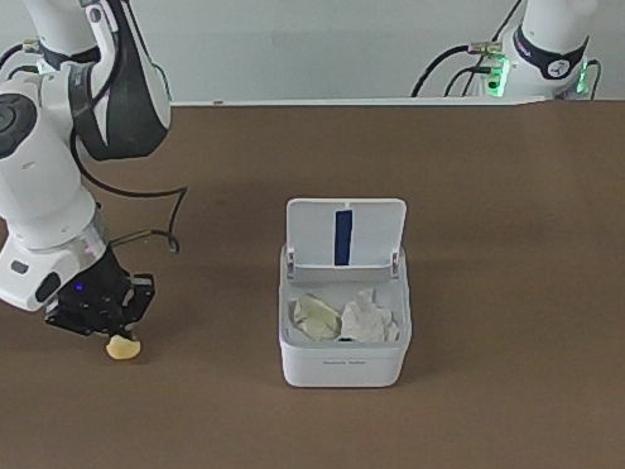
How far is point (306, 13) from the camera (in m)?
1.87
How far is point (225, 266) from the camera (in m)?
1.06
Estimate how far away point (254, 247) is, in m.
1.08
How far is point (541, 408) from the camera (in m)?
0.94
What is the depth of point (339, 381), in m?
0.93
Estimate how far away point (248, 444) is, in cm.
91.2
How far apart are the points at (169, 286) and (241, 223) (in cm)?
14.1
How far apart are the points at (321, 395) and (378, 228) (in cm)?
21.8
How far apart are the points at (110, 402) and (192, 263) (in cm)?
22.1
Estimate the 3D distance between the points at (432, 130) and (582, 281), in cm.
33.8
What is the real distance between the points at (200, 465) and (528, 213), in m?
0.58
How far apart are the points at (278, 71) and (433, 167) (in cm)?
95.5
